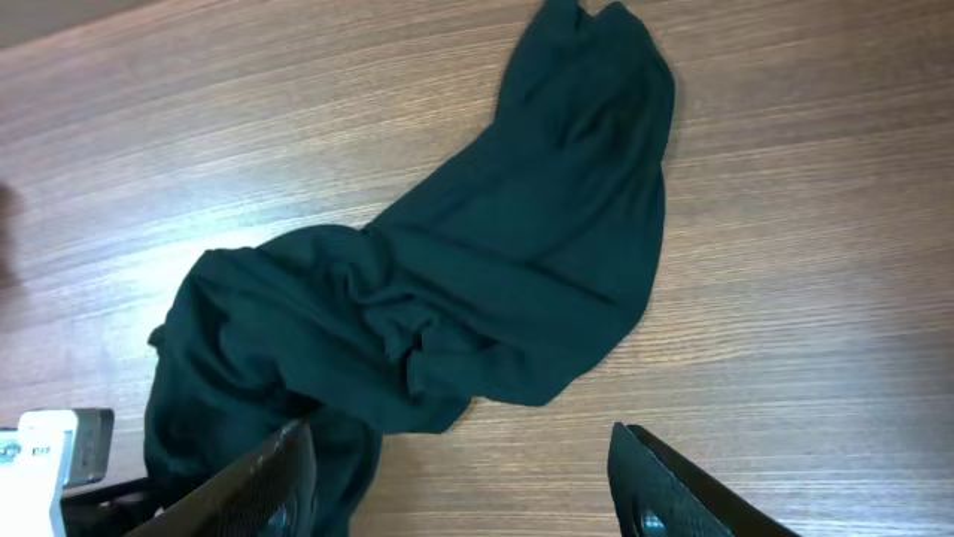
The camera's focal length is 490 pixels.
how far is the dark fabric at pixel <349, 327> in front of gripper along the direction its pointing
In cm, please. Return JSON.
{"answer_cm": 22.7}
What side-to-side motion aligns the claw with the dark fabric at pixel <349, 327>? In cm, please. Return JSON. Positive means left.
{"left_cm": 9.0}
